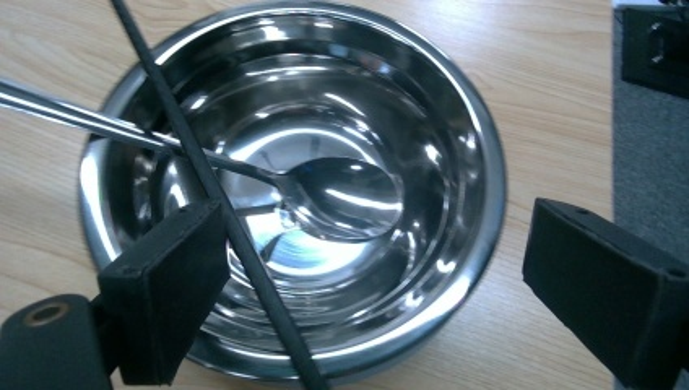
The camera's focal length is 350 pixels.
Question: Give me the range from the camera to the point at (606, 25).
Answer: 0.219 metres

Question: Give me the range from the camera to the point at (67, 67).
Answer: 0.183 metres

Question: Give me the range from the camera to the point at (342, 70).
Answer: 0.154 metres

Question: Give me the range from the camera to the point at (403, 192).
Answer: 0.149 metres

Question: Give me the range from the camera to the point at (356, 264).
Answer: 0.145 metres

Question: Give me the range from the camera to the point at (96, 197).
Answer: 0.105 metres

